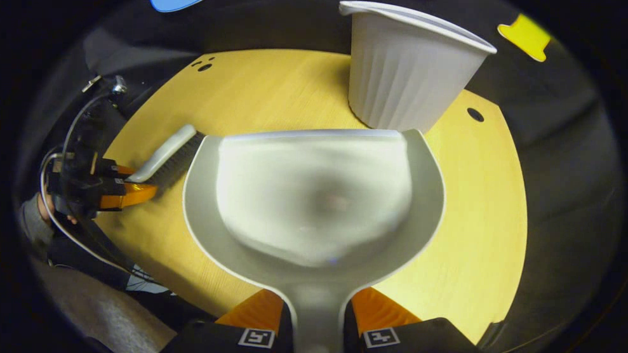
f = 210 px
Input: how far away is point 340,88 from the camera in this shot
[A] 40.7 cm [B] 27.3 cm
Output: A
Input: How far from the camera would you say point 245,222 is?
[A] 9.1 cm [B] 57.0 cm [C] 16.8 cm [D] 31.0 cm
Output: C
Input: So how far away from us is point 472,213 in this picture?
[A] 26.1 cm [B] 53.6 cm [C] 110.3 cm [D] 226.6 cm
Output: A
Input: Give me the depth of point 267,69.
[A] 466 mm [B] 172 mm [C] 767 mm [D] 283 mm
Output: A
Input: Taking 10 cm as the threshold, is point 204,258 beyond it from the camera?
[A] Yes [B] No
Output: A
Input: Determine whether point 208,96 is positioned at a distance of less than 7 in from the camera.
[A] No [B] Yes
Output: A
